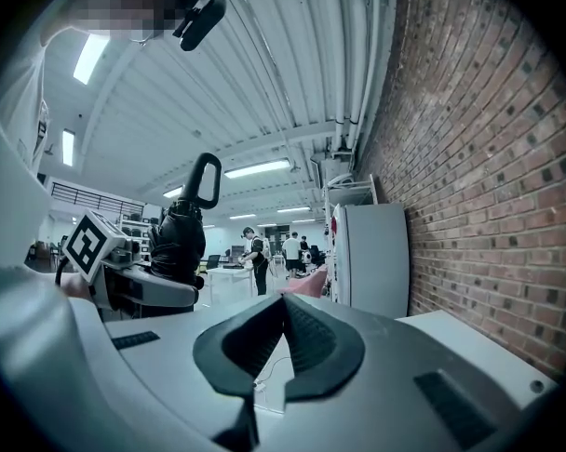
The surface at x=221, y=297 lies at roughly 254 cm from the camera.
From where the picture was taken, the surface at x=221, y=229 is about 489 cm away.
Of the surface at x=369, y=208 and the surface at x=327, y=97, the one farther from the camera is the surface at x=327, y=97.
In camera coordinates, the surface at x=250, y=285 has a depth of 286 cm.
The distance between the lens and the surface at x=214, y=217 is 487 cm.
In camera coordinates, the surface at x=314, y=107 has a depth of 149 cm.
